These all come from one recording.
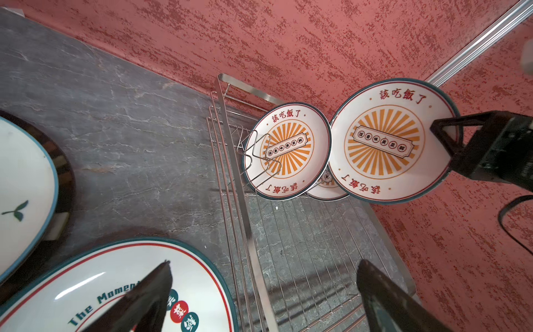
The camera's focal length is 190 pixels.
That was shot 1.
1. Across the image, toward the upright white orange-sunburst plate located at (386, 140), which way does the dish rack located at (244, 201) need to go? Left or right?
Right.
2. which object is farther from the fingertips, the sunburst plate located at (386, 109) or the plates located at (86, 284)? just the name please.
The sunburst plate.
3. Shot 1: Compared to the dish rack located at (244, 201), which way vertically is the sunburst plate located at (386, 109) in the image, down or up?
Up.
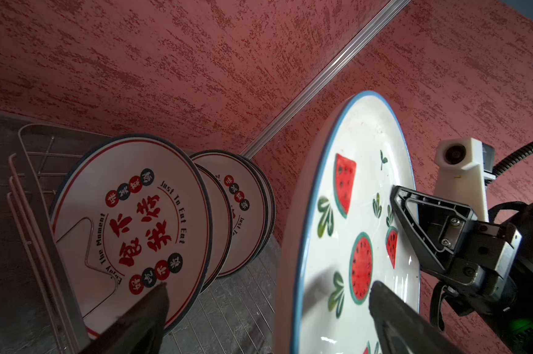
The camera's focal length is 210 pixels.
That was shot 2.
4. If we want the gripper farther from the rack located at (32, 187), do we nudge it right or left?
Right.
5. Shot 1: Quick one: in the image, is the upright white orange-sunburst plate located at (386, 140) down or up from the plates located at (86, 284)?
Up.
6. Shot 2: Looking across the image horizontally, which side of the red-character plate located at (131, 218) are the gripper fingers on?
Right.
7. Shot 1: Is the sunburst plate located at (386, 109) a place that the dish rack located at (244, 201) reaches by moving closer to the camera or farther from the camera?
Farther.
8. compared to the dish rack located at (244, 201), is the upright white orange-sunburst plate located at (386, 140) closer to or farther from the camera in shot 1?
Farther.
